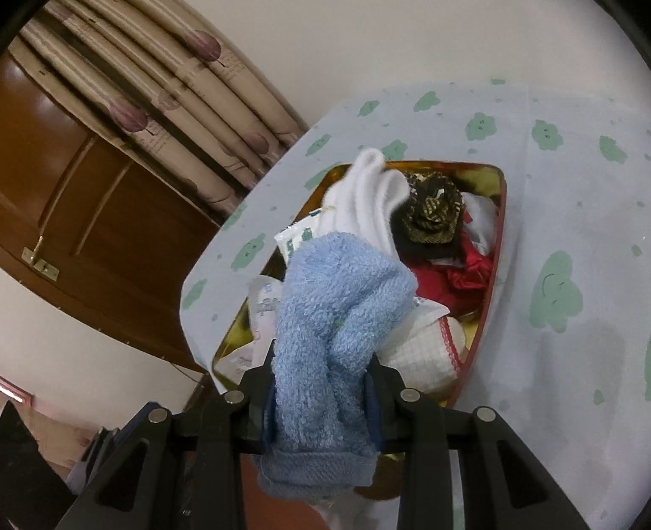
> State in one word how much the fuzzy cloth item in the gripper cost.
Unknown
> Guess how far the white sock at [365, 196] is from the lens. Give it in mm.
About 130 mm
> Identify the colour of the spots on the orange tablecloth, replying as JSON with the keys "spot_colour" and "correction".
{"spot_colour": "green", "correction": "The tablecloth is not orange; it is pale whitish-blue."}
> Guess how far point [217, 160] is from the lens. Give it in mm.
About 667 mm
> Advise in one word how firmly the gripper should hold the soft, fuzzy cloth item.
Gently
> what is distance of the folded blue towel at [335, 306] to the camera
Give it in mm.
About 93 mm
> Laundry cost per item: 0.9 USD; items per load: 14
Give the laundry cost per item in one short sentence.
The laundry cost is 0.9 USD per item.
